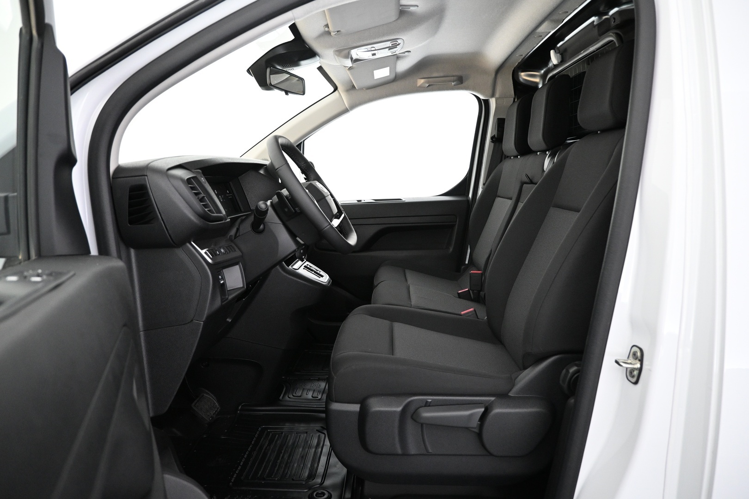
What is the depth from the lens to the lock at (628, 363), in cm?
99.3
